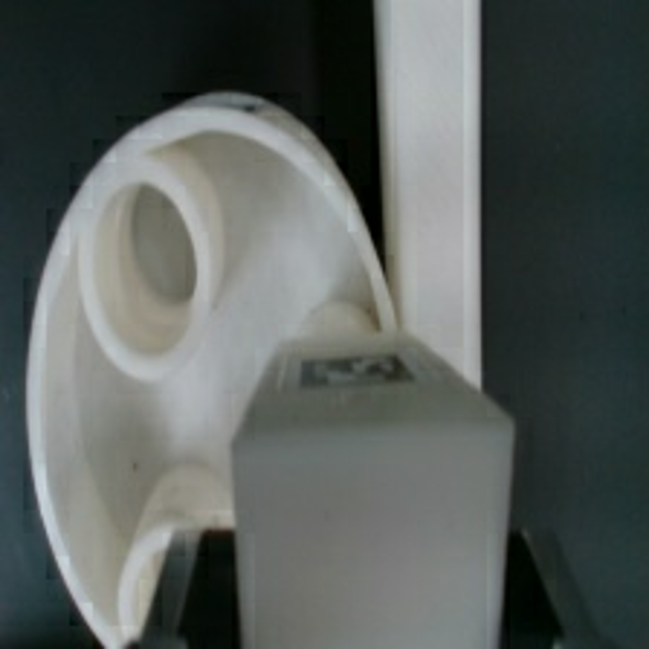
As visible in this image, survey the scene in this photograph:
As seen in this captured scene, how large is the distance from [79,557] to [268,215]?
3.05 inches

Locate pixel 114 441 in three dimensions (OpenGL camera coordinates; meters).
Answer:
(-0.067, -0.022, -0.144)

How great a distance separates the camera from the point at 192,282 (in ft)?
0.45

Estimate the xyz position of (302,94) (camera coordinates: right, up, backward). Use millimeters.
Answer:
(-8, 37, -135)

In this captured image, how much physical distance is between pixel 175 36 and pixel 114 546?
0.291 ft

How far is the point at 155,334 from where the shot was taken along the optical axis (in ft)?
0.43

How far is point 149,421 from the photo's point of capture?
0.14 m

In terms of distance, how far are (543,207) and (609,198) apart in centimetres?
2.2

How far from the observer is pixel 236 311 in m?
0.14

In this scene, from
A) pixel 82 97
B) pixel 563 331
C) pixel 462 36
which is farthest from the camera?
pixel 563 331

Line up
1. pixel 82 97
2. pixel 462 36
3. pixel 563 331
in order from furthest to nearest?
pixel 563 331 → pixel 82 97 → pixel 462 36

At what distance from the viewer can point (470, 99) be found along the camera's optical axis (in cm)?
10.8

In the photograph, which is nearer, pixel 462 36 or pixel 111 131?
pixel 462 36

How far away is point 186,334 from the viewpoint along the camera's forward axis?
12.4cm

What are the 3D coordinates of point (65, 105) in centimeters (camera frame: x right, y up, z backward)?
(-7.6, 3.5, -13.3)

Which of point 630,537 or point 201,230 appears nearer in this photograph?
point 201,230

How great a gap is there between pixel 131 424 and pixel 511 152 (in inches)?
5.04

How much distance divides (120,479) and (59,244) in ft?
0.15

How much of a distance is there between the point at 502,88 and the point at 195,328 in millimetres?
98

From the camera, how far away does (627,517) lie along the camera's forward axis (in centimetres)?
17.0

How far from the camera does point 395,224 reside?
4.53 inches

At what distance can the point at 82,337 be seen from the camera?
0.441 ft

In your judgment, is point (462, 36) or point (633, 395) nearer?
point (462, 36)
